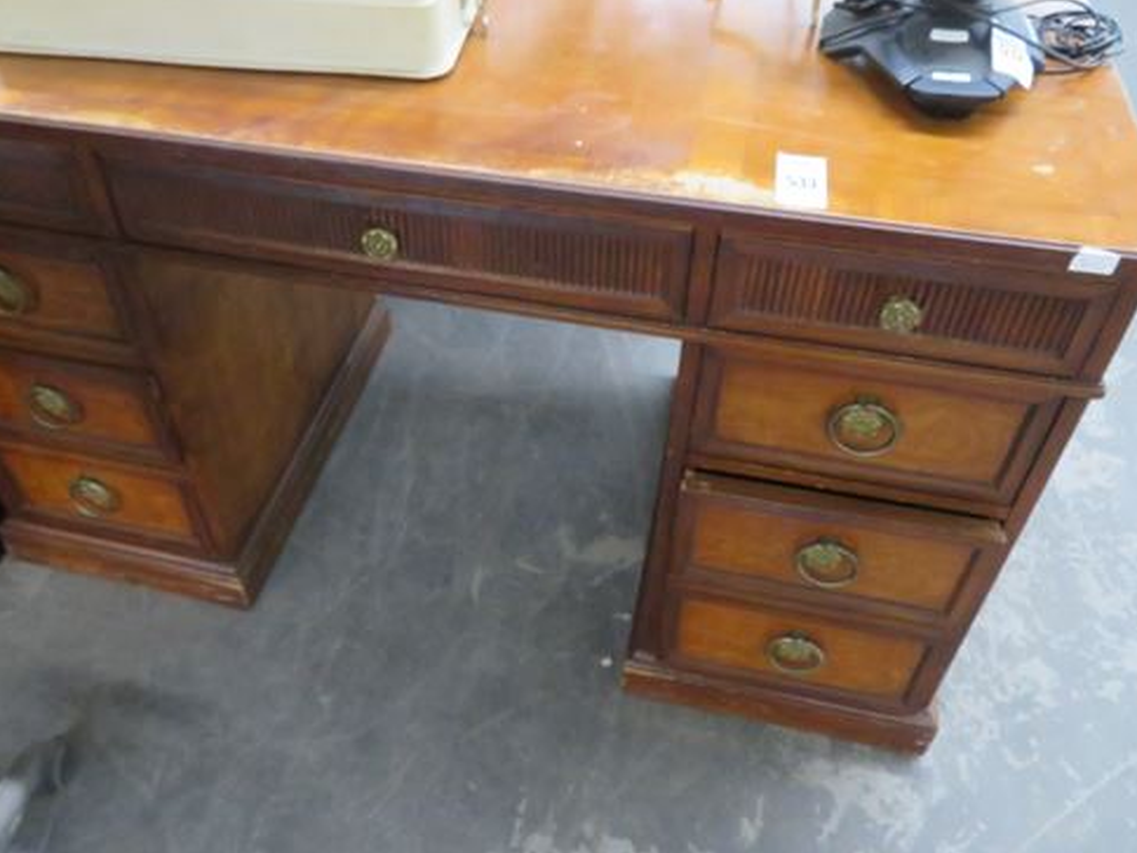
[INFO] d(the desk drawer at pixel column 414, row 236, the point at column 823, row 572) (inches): 20.9
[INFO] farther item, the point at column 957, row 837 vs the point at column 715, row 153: point at column 957, row 837
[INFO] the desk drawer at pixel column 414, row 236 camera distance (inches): 43.8
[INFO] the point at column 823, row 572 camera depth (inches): 49.2
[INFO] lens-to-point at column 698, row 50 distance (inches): 46.5
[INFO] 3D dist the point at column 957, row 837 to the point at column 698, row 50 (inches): 35.7
